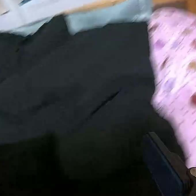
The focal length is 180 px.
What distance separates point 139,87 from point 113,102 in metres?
0.039

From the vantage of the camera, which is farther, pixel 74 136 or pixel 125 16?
pixel 125 16

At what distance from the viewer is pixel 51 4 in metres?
0.595

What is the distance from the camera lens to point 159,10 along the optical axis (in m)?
0.396

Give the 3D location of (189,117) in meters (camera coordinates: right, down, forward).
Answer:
(0.108, 0.024, 0.189)

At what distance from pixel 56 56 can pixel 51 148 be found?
0.557ft

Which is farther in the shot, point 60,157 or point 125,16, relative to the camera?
point 125,16

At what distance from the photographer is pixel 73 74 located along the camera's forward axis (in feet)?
0.838

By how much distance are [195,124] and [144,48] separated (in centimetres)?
13.7

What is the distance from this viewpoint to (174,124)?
195 mm

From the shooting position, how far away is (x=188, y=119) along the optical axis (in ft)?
0.615

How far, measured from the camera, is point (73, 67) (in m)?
0.267

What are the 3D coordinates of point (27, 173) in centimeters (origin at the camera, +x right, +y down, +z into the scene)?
(-7.3, 8.4, 17.3)

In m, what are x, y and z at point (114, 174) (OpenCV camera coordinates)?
(0.019, 0.076, 0.167)

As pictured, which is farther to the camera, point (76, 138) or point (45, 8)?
point (45, 8)

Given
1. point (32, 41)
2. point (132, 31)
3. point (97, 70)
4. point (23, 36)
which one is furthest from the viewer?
point (23, 36)

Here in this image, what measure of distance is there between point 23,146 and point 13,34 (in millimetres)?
358

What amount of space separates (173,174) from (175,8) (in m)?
0.610

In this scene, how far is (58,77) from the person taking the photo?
10.16 inches

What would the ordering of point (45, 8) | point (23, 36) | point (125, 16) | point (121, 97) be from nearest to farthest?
point (121, 97) → point (23, 36) → point (125, 16) → point (45, 8)

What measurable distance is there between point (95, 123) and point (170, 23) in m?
0.258

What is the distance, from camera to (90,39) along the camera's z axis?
0.990ft

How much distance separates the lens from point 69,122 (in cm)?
20.6
